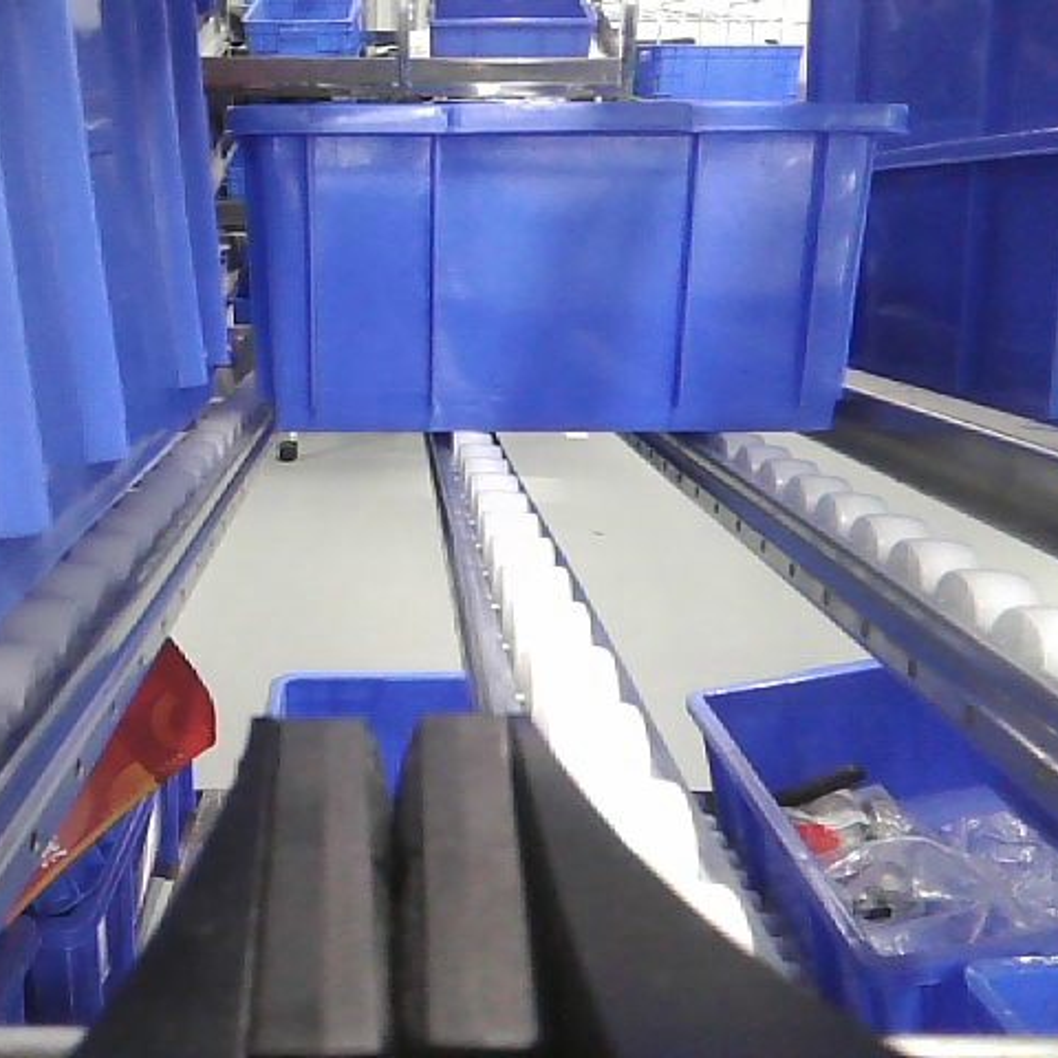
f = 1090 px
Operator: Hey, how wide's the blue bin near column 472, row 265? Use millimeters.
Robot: 168
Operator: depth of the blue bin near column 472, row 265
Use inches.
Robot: 23.4
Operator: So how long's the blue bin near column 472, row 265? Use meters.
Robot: 0.323
